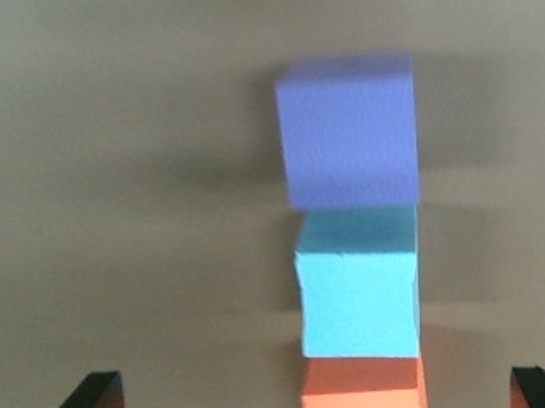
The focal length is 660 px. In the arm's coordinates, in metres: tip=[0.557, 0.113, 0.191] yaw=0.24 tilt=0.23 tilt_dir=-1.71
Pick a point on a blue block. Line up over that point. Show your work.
Blue block: pixel (347, 117)
Spot straight below the gripper: (360, 176)
Offset right in the image ~ -0.006 m
Offset up in the image ~ 0.027 m
Image right, in the arm's axes = (cos(yaw), sin(yaw)) = (cos(0.24), sin(0.24)) = (0.971, 0.238)
Image up, in the arm's axes = (-sin(yaw), cos(yaw)) = (-0.238, 0.971)
Move = offset right * image right + offset up * image up = -0.006 * (0.971, 0.238) + 0.027 * (-0.238, 0.971) = (-0.012, 0.025) m
New position = tip + move = (0.557, 0.113) + (-0.012, 0.025) = (0.545, 0.138) m
Distance to move = sqrt((-0.012)**2 + 0.025**2) = 0.028 m
Lined up before the move (within 0.02 m)? 0.028 >= 0.02, so no
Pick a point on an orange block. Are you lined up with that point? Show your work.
Orange block: pixel (366, 405)
Spot straight below the gripper: (360, 176)
Offset right in the image ~ 0.001 m
Offset up in the image ~ -0.131 m
Image right, in the arm's axes = (cos(yaw), sin(yaw)) = (cos(0.24), sin(0.24)) = (0.971, 0.238)
Image up, in the arm's axes = (-sin(yaw), cos(yaw)) = (-0.238, 0.971)
Move = offset right * image right + offset up * image up = 0.001 * (0.971, 0.238) + (-0.131) * (-0.238, 0.971) = (0.032, -0.127) m
New position = tip + move = (0.557, 0.113) + (0.032, -0.127) = (0.589, -0.014) m
Distance to move = sqrt(0.032**2 + (-0.127)**2) = 0.131 m
Lined up (within 0.02 m)? 0.131 >= 0.02, so no
